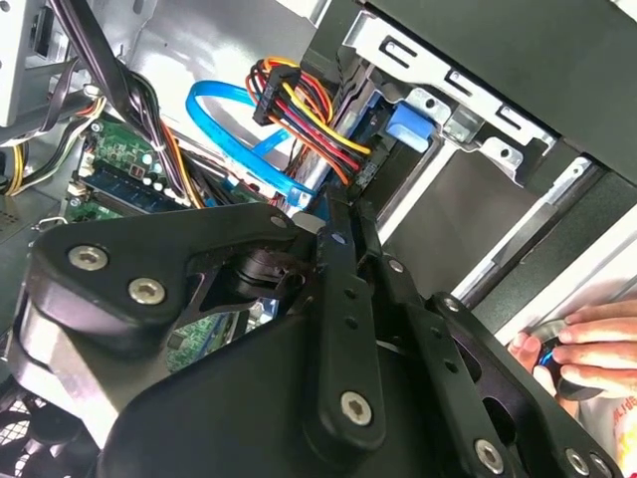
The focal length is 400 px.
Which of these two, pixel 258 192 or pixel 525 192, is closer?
pixel 525 192

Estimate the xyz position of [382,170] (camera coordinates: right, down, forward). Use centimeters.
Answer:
(2.7, -2.7, 16.2)

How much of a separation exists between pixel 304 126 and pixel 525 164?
8.6 cm

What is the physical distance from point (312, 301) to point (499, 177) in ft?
0.52

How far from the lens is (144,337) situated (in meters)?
0.07

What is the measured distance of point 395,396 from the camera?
0.256 feet

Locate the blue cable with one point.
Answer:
[221, 136]

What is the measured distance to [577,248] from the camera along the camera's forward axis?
0.497 ft

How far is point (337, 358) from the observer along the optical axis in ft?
0.23

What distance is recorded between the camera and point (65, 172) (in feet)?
1.06

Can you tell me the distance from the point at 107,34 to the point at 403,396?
9.79 inches

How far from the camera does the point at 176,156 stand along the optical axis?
0.25 m

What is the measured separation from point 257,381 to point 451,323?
0.07 m

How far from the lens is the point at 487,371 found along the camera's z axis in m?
0.10

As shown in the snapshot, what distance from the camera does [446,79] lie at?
12.9 centimetres

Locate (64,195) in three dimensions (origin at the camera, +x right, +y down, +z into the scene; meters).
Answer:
(-0.216, -0.036, 0.335)

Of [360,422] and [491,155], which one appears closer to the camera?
[360,422]

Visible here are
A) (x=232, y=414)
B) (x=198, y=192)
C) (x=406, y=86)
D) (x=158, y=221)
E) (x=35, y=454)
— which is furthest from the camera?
(x=35, y=454)
